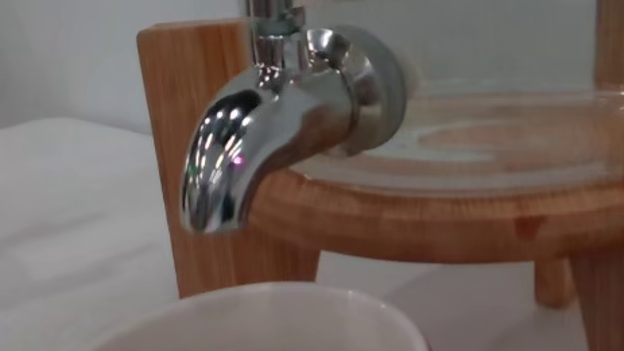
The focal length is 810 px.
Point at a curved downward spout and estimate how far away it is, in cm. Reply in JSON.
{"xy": [260, 127], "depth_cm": 17.7}
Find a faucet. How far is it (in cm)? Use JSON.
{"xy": [324, 89], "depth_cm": 19.0}
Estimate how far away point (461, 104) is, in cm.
20.8
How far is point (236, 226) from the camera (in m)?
0.174
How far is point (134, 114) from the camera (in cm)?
66.8
